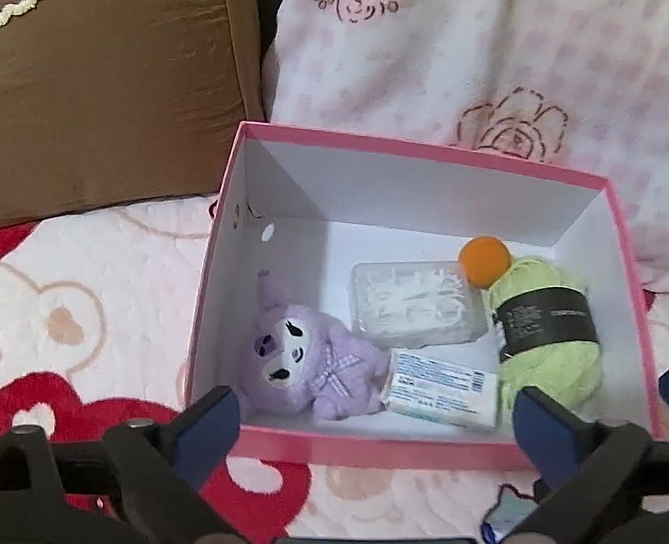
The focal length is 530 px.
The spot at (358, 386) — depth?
13.5 inches.

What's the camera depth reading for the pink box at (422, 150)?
13.9 inches.

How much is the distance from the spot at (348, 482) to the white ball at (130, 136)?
I can't tell, because I don't see any white ball.

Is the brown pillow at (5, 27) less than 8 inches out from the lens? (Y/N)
N.

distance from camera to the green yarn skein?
13.2 inches.

